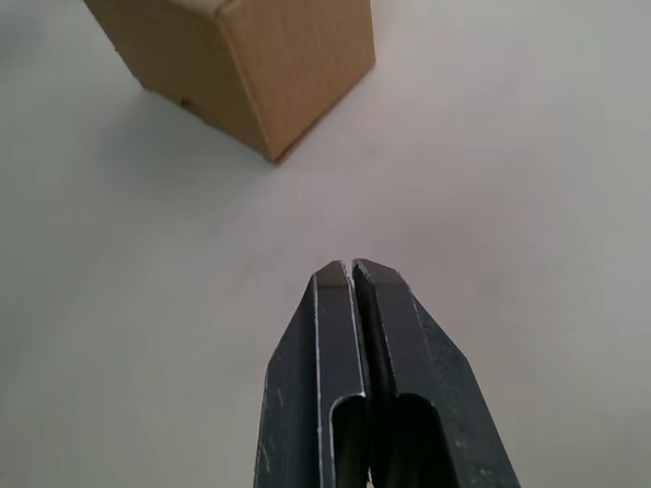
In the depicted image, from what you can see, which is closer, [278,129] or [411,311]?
[411,311]

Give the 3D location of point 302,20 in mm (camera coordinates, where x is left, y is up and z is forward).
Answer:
(8, 79, 149)

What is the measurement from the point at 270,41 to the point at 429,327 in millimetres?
117

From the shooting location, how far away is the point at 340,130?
182mm

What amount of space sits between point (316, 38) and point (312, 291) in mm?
117

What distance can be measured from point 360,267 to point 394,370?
0.03 meters

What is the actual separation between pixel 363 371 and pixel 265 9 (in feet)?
0.40

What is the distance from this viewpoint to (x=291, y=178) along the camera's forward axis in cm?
17.6

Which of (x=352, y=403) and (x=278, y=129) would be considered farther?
(x=278, y=129)

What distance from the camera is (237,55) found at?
139 millimetres

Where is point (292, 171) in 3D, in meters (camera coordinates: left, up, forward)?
(0.014, 0.030, 0.178)

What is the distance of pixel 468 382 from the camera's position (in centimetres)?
6.4

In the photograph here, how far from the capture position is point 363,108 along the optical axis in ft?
0.61

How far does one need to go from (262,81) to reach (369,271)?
9.8 centimetres

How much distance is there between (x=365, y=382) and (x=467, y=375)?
0.053 feet

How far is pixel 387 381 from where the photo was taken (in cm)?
6.1

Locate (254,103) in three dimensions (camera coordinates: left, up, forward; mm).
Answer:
(26, 51, 155)

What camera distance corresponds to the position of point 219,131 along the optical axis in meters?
0.19

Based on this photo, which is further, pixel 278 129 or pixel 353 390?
pixel 278 129

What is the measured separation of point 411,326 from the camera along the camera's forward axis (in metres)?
0.07

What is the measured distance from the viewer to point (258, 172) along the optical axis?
7.10 inches
